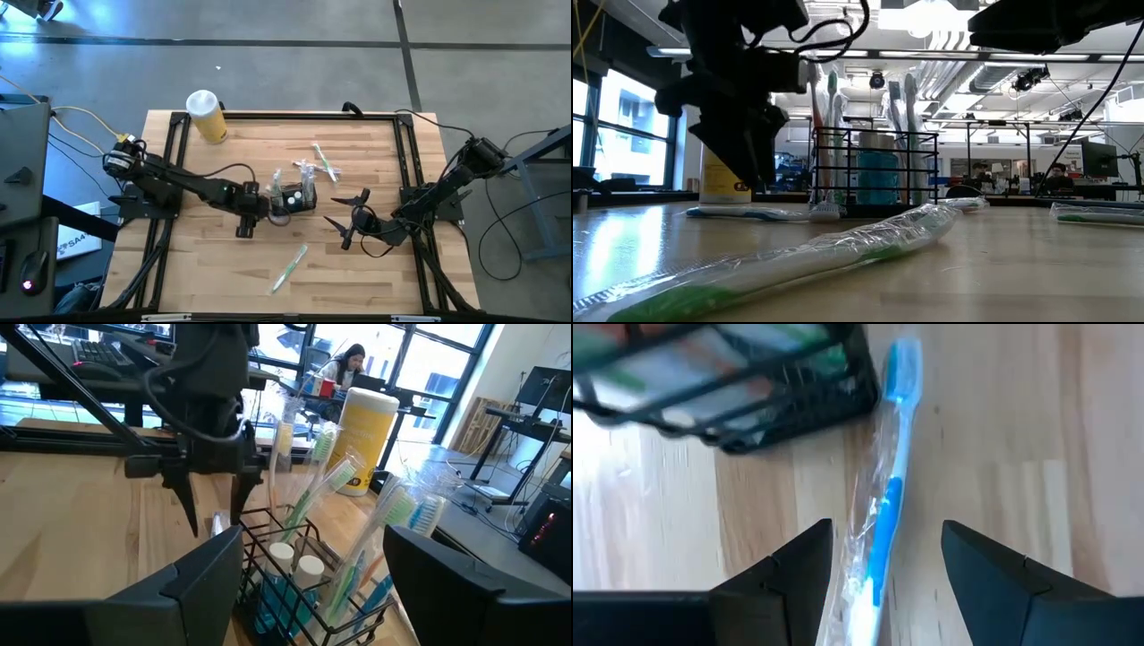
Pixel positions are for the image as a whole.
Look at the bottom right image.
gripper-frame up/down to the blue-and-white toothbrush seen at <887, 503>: up 2 millimeters
